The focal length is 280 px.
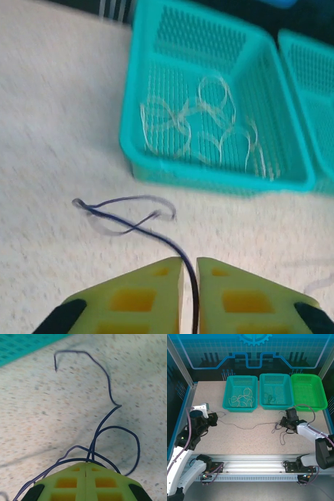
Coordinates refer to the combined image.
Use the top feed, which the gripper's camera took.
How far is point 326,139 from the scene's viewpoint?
58.9 cm

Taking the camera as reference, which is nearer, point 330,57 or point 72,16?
point 72,16

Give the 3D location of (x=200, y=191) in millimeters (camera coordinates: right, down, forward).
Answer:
(51, 36, 426)

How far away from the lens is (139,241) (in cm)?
36.2

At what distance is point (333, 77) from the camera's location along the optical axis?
0.629 metres

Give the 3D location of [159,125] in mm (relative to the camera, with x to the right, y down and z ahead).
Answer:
(-12, -67, 463)

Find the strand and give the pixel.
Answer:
(135, 221)

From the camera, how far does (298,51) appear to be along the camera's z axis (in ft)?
1.915

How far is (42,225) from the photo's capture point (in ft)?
1.110

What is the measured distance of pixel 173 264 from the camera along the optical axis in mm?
82

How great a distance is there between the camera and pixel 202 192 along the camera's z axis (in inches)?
16.83

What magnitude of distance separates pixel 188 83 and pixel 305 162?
0.272 metres

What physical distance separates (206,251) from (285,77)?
0.318 meters

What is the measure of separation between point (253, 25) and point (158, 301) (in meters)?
0.636

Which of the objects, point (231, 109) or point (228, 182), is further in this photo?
point (231, 109)

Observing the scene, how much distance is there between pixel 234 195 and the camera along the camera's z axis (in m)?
0.439

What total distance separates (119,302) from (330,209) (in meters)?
0.527

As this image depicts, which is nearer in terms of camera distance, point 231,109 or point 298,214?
point 298,214
